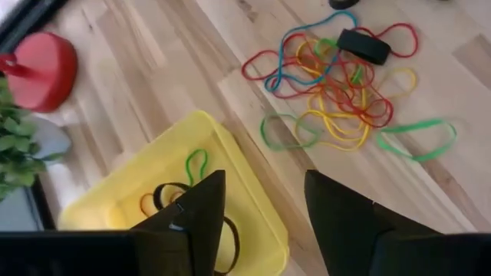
[request] Taking leftward in the camera view as positive, is the sideways position of the small potted plant near (34, 142) minus that of the gripper positive or negative?
[reply] positive
[request] If the left and right halves of the photo were swapped, would the small potted plant near (34, 142) end up in the right half?
[reply] yes
